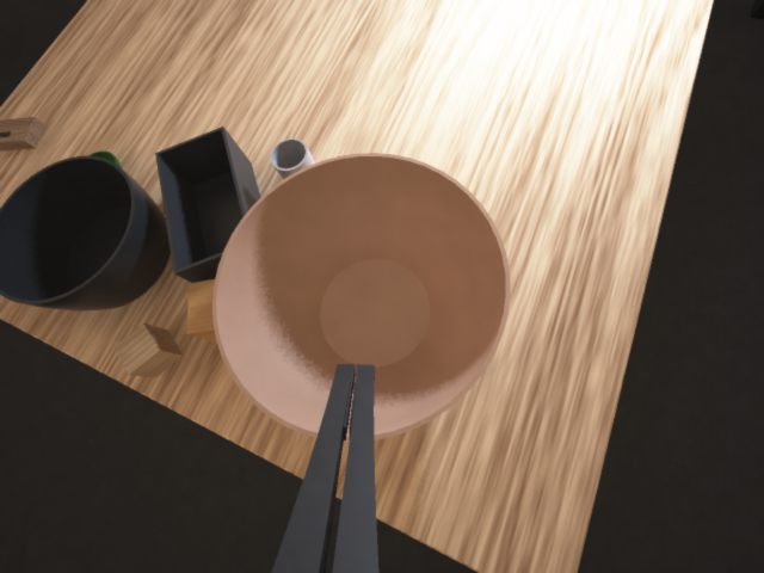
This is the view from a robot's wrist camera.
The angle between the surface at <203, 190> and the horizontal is 1°.
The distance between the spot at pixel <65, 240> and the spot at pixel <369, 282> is 39.8 centimeters.
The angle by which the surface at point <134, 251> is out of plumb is 5°.
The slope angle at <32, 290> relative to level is 81°.
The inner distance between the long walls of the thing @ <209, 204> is 7.7 centimeters.
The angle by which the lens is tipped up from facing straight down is 20°.
